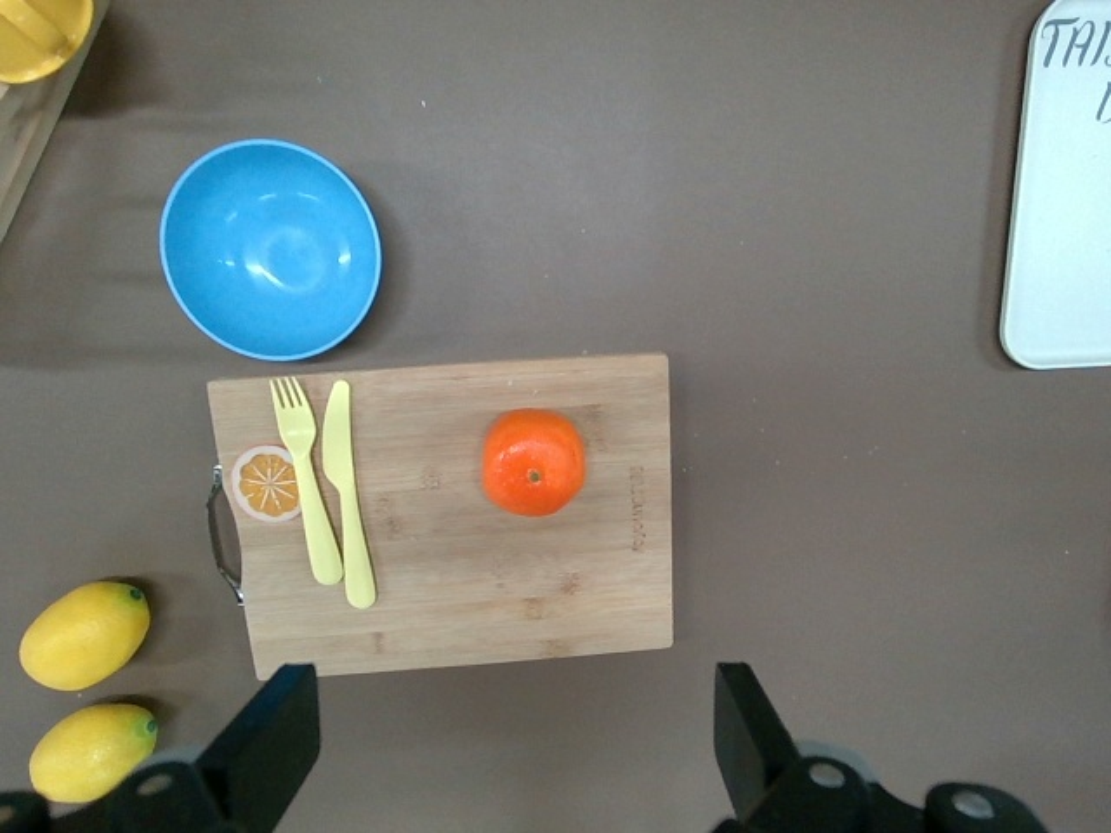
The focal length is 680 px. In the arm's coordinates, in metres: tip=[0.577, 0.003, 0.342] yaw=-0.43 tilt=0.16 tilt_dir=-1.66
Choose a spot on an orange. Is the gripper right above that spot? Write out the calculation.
Orange: at (533, 452)
Going straight down, the gripper lands at: (520, 399)
Offset right in the picture ≈ 0.008 m
Offset up in the picture ≈ -0.023 m
Picture right, in the arm's axes = (cos(yaw), sin(yaw)) = (cos(-0.43), sin(-0.43)) = (0.909, -0.417)
Picture up, in the arm's axes = (-sin(yaw), cos(yaw)) = (0.417, 0.909)
Move = offset right * picture right + offset up * picture up = 0.008 * (0.909, -0.417) + (-0.023) * (0.417, 0.909) = (-0.002, -0.024) m
Target = tip + move = (0.577, 0.003) + (-0.002, -0.024) = (0.575, -0.021) m
Length of the move = sqrt((-0.002)^2 + (-0.024)^2) = 0.024 m
Lined up (within 0.02 m)? 0.024 >= 0.02, so no
